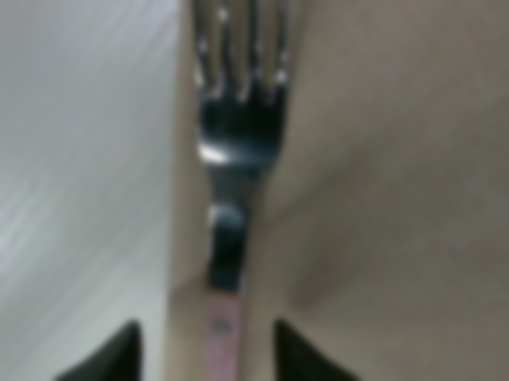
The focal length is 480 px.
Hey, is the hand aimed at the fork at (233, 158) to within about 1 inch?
No.
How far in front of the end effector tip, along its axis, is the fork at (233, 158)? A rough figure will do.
Approximately 1 inch.
